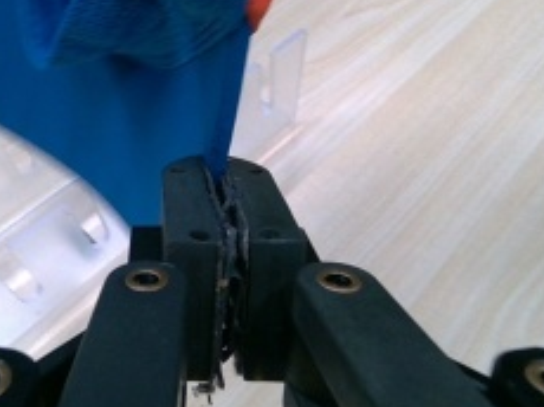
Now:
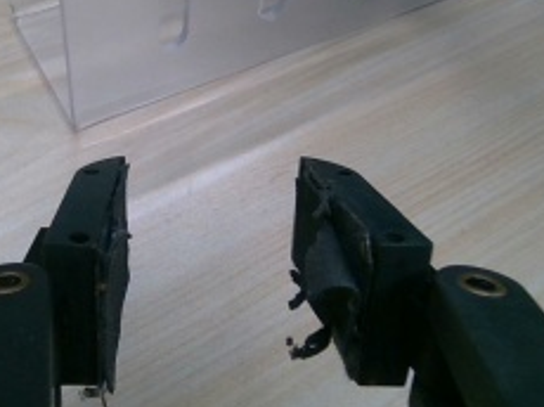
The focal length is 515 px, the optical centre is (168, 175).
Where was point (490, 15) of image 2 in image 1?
hidden
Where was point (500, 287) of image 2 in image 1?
on the gripper
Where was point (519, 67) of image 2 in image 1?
hidden
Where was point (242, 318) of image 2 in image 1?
out of view
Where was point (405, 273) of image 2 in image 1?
on the gripper
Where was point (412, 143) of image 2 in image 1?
out of view
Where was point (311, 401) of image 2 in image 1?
out of view
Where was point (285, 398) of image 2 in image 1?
out of view
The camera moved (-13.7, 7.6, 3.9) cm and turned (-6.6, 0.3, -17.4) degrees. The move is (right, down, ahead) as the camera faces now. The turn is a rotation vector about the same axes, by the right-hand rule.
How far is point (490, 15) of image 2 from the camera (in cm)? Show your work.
In image 1: hidden, so can't triangulate
Depth by eye: about 23.5 cm
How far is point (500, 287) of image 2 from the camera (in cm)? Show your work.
In image 1: it moves with the camera, so can't triangulate
Depth by eye: about 6.8 cm
